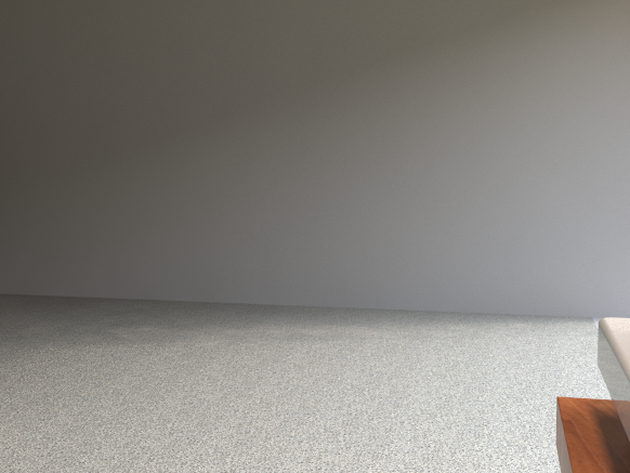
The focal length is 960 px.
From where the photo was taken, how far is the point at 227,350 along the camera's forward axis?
532cm

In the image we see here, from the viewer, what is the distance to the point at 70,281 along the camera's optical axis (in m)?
7.10

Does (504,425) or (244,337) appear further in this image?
(244,337)

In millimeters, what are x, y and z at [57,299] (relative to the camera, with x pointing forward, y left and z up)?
(6982, 1898, -465)

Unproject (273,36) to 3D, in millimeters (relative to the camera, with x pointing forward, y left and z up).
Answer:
(6634, 290, 1391)

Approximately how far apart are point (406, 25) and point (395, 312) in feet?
6.32

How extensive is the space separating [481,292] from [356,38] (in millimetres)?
1908

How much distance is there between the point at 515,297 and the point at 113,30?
339cm

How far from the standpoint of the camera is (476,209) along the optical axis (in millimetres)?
6492

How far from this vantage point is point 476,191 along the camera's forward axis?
6.48 meters

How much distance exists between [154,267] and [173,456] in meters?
3.56

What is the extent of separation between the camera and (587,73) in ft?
20.6

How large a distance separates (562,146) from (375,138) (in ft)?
3.98

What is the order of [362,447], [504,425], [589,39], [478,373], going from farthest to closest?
[589,39] > [478,373] > [504,425] > [362,447]

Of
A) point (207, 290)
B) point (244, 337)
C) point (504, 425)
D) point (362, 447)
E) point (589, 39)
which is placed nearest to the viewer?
point (362, 447)

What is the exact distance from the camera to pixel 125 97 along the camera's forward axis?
688 centimetres

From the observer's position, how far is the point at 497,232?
21.3ft

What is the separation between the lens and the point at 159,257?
6.95 meters

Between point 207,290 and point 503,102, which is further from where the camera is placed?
point 207,290

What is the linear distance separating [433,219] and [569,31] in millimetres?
1485

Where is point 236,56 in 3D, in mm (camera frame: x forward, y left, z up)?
(6696, 551, 1263)

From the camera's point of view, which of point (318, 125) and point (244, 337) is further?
point (318, 125)

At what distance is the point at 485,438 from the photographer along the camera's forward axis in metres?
3.79
